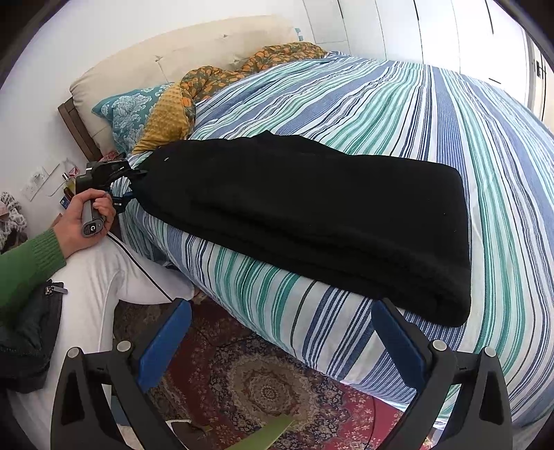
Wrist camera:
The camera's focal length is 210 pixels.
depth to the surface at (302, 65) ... 821 mm
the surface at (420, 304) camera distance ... 123 mm
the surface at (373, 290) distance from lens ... 144 mm
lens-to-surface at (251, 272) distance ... 205 mm
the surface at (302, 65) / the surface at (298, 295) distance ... 1117 mm
